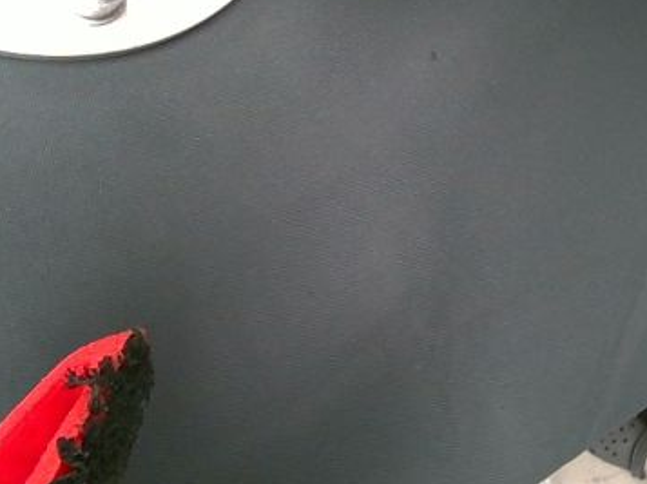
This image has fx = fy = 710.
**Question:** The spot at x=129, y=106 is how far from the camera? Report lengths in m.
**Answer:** 0.175 m

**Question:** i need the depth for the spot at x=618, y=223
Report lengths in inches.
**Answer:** 9.6 in

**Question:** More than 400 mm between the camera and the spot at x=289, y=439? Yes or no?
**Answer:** No

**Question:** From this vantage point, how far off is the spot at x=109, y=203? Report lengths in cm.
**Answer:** 17.6 cm

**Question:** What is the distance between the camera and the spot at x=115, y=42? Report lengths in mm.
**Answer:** 168 mm

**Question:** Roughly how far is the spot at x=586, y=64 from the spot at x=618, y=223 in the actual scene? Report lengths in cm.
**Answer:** 5.8 cm

